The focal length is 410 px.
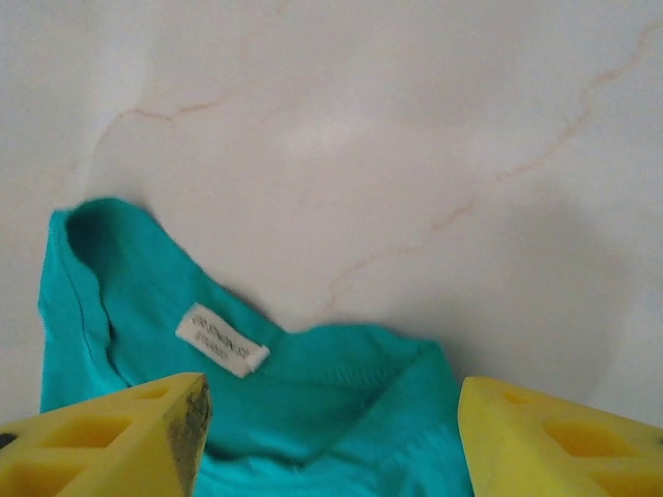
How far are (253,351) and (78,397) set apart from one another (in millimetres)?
109

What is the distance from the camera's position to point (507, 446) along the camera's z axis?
0.07 metres

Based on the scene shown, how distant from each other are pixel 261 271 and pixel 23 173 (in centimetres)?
19.7

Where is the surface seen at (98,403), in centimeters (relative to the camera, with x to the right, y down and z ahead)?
(-4.2, 2.8, 7.4)

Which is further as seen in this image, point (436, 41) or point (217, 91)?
point (217, 91)

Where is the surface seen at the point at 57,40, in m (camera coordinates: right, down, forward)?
(-0.164, -0.125, 0.243)

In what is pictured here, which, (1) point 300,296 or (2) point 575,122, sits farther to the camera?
(1) point 300,296

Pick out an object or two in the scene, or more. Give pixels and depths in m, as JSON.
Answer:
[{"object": "collar", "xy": [353, 360], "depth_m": 0.152}]

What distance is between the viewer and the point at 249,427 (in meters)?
0.15

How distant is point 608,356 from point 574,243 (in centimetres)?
3.7

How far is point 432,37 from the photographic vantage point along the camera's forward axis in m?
0.15

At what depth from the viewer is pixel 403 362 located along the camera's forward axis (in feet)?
0.47

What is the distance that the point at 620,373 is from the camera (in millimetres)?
125

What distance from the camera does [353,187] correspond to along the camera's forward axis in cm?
16.2

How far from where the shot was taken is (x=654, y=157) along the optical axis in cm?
12.0

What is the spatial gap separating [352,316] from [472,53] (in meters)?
0.11

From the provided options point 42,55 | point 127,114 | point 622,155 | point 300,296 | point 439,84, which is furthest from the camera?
point 42,55

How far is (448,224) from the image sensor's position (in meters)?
0.15
